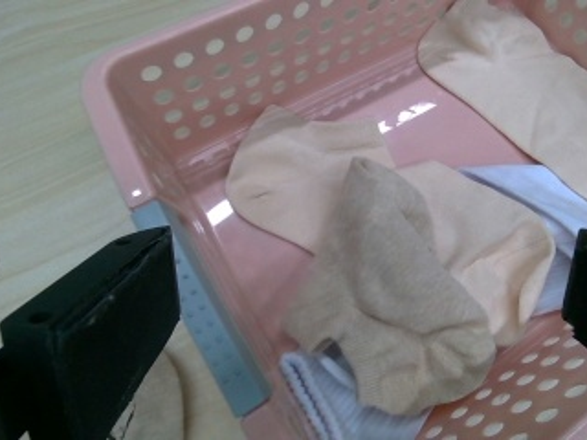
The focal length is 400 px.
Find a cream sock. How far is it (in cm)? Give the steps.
Pixel: (298, 151)
Edge pixels: (250, 221), (341, 123)
Size in the image = √((341 - 250)² + (221 - 123)²) = 134 px
Real size ≈ 8.0 cm
Distance = focal length · real size / size in the image = 400 · 8.0 / 134 = 23.9 cm
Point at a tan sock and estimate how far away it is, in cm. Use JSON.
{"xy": [569, 121], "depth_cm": 25.9}
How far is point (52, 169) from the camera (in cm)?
22.7
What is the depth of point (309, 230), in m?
0.223
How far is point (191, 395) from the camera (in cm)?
20.0
